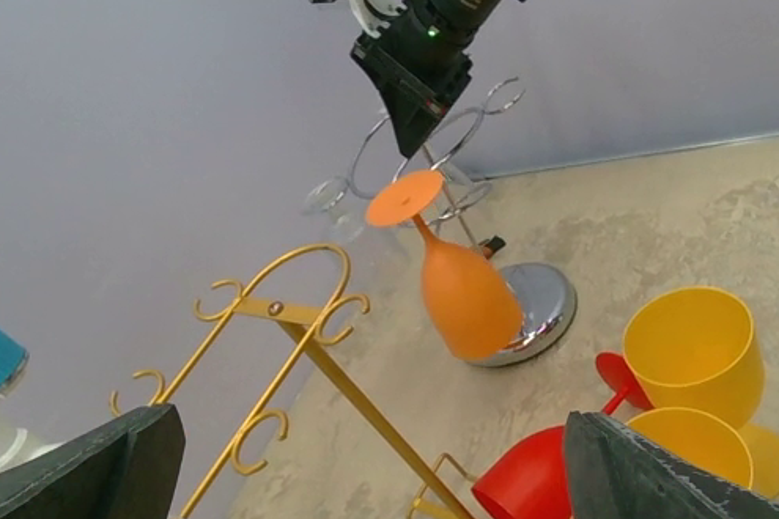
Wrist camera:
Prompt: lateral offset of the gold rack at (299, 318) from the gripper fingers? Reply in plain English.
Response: With respect to the gripper tips, the lateral displacement of the gold rack at (299, 318) is 2.0 inches to the left.

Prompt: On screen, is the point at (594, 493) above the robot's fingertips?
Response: No.

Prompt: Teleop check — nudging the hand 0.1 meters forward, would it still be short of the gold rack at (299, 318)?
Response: yes

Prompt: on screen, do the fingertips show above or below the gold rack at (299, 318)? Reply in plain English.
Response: In the picture, the fingertips are below the gold rack at (299, 318).

